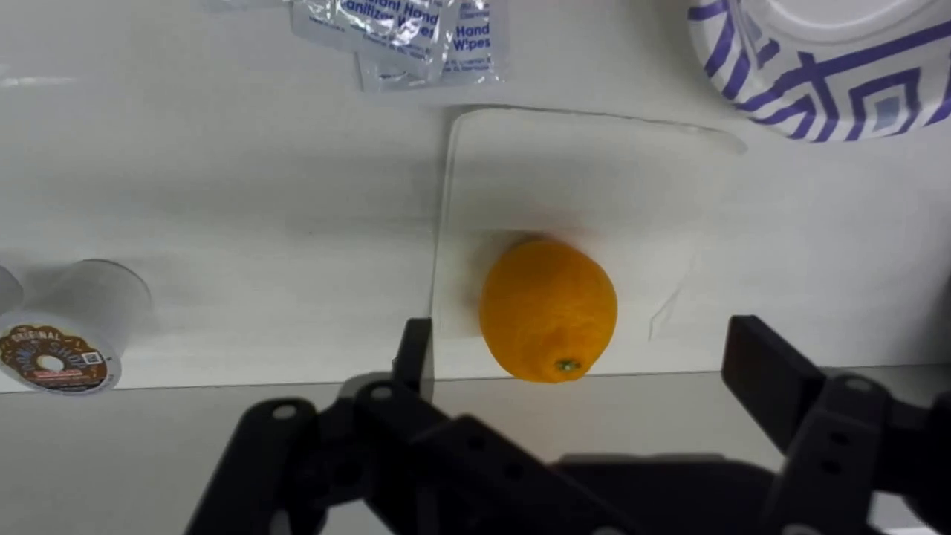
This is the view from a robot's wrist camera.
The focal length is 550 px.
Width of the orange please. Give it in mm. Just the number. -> 61
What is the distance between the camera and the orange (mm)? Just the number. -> 223
